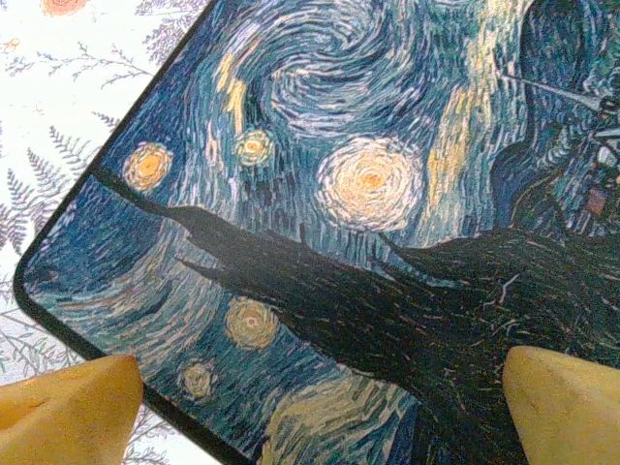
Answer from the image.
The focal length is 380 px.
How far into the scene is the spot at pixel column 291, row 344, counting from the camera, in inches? 4.2 inches
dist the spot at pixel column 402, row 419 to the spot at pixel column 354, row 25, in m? 0.123 metres
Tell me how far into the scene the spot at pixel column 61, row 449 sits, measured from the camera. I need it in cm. 6.7 centimetres
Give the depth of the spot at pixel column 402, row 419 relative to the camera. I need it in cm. 9.6 centimetres
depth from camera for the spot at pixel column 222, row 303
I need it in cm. 11.2 centimetres
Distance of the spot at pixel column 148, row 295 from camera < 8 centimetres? No
